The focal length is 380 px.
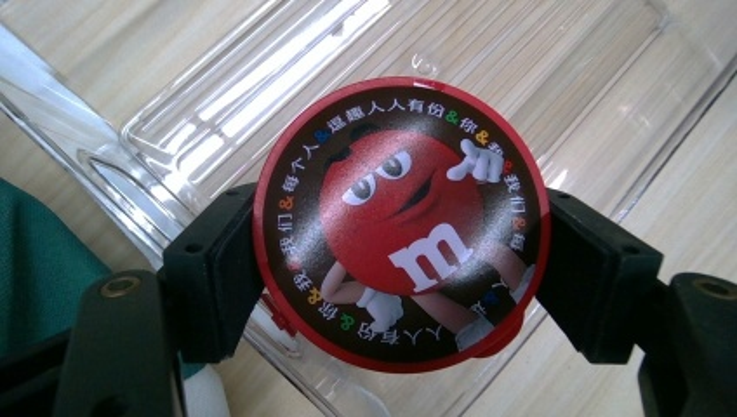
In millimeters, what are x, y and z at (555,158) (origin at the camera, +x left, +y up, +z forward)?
(-96, 26, 194)

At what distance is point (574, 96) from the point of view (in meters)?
0.200

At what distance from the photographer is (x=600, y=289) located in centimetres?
7.1

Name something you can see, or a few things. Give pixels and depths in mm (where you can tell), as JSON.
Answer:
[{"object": "clear tray", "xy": [261, 79]}, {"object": "round red tin", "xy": [400, 223], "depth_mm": 70}]

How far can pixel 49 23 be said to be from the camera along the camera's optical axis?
6.73 inches

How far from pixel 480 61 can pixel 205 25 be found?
5.41 inches

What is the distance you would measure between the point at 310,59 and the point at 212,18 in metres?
0.050

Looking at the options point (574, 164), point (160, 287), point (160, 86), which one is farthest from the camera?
point (574, 164)

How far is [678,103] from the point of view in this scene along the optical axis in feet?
0.680

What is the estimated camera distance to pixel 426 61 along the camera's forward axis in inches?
7.54

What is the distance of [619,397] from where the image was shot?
18.4 cm

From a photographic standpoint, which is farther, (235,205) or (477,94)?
(477,94)

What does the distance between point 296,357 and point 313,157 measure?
123mm

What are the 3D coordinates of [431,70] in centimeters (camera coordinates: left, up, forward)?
(-3.2, 7.0, 19.1)

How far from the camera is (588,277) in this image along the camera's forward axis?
0.074m

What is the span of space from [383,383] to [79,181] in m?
0.162

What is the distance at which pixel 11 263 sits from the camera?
119 millimetres

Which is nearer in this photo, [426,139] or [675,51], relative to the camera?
[426,139]
